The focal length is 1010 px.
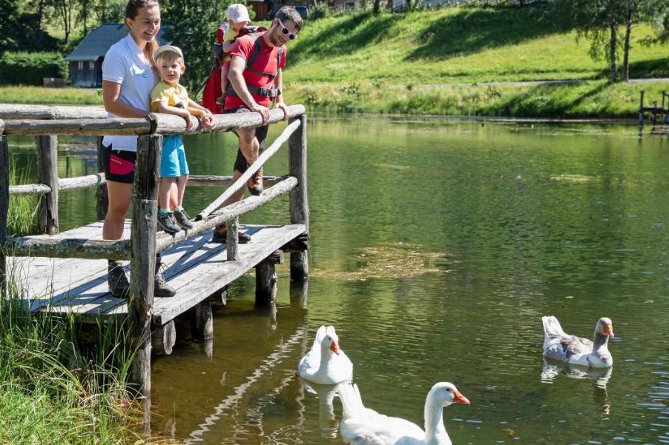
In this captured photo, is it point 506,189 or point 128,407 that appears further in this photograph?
point 506,189

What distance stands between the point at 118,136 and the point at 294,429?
262cm

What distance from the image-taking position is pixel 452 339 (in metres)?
10.3

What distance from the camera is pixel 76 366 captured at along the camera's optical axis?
7256 millimetres

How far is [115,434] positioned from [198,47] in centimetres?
6669

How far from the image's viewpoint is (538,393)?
28.7ft

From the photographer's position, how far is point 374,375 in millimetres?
9034

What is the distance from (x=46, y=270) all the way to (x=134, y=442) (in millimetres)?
2545

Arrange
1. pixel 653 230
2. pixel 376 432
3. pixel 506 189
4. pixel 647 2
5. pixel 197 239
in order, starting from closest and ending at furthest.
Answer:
pixel 376 432
pixel 197 239
pixel 653 230
pixel 506 189
pixel 647 2

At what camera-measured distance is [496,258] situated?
14.8m

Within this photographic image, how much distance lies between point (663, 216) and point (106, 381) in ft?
46.5

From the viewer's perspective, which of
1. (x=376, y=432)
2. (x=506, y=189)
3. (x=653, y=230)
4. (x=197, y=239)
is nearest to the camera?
(x=376, y=432)

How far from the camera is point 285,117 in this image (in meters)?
11.1

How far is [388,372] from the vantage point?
9154 mm

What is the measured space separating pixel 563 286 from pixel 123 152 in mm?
7233

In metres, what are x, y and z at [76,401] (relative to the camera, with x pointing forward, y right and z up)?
(7.05, -1.81, -1.26)

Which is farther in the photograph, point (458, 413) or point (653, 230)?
point (653, 230)

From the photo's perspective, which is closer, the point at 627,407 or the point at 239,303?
the point at 627,407

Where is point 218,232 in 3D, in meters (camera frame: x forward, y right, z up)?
(11.07, -1.27, -0.11)

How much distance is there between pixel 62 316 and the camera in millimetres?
7336

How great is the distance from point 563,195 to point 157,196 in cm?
1596

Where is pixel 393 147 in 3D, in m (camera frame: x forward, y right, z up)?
(33.68, 1.96, 2.49)

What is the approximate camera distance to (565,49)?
6600 centimetres
